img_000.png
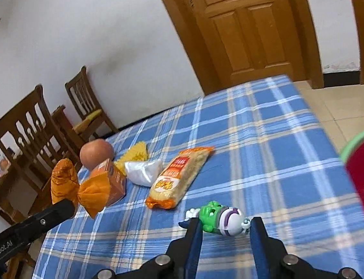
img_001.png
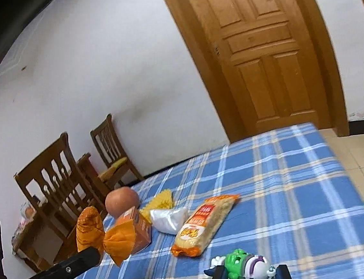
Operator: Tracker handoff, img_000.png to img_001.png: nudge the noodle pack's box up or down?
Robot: down
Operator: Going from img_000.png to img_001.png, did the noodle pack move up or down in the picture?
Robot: down
